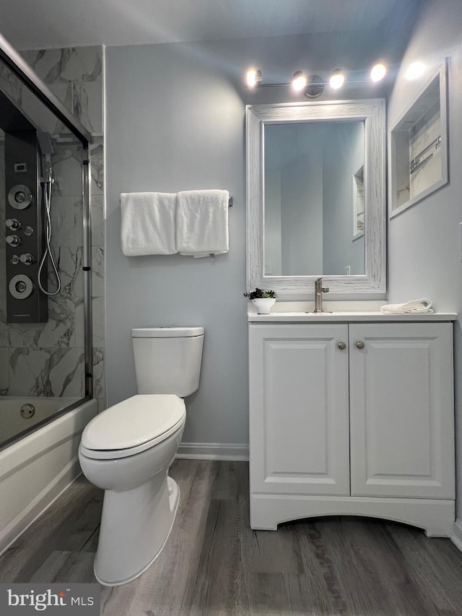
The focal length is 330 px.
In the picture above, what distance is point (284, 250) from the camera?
1.81 metres

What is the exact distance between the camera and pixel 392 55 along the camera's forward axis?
169 cm

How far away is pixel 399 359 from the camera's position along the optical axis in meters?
1.25

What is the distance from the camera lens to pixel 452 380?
47.8 inches

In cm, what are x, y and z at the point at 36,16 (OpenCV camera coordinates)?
(-104, -156, 174)

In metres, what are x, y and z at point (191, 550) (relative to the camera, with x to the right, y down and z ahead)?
(-0.14, 0.87, 1.16)

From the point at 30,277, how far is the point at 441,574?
2086mm

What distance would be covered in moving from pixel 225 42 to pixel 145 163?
819mm

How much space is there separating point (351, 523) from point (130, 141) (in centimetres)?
223

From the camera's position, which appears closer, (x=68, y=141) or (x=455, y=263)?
(x=455, y=263)

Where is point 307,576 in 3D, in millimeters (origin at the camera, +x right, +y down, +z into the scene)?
(248, 868, 1052)

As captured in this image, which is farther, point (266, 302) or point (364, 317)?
point (266, 302)

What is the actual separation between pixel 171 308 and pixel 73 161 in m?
1.01

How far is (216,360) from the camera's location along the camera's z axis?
1878 millimetres

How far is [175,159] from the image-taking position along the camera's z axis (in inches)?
74.4

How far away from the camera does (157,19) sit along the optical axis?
1732mm

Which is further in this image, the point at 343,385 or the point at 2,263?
the point at 2,263

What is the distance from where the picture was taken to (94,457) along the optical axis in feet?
3.33

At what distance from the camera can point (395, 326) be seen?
1246mm

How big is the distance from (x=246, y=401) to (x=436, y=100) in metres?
1.67

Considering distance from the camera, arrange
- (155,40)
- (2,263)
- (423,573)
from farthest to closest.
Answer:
1. (155,40)
2. (2,263)
3. (423,573)

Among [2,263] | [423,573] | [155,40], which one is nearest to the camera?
[423,573]

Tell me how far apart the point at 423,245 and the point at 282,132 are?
97 cm
